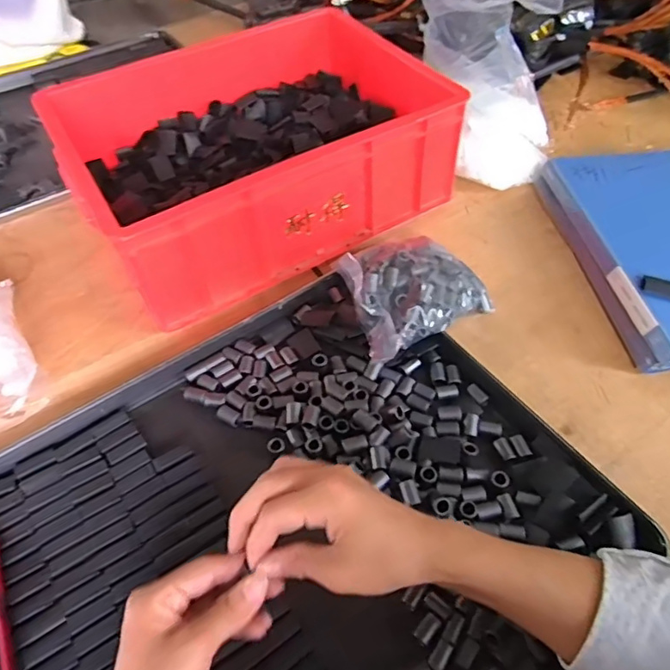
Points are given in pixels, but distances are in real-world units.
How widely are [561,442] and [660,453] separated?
9.5 centimetres

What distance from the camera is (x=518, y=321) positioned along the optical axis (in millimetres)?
570

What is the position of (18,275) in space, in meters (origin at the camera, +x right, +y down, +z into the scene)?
(-0.366, -0.070, 0.647)

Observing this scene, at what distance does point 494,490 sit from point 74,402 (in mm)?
396

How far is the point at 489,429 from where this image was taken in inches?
19.14

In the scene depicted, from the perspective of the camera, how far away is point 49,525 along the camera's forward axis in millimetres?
453

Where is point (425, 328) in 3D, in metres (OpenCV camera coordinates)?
(0.086, -0.006, 0.522)

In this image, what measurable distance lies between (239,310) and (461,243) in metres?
0.274

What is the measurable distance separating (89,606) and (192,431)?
0.148 m

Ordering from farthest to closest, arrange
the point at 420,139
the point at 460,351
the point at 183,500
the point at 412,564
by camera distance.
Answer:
the point at 420,139
the point at 460,351
the point at 183,500
the point at 412,564

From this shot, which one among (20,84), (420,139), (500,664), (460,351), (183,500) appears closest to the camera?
(500,664)

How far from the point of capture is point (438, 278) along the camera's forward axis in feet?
1.780

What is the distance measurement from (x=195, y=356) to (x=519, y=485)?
32.0cm

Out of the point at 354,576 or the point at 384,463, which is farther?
the point at 384,463

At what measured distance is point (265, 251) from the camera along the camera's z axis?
579 millimetres

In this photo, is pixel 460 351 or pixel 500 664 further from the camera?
pixel 460 351

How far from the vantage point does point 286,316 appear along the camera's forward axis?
0.580 metres

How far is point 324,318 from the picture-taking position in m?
0.552

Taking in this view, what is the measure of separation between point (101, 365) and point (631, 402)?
0.517 metres

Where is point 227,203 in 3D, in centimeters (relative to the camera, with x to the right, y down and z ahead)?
(-10.1, -12.4, 51.5)

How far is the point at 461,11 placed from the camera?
0.700 m

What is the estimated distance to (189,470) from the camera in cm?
47.6
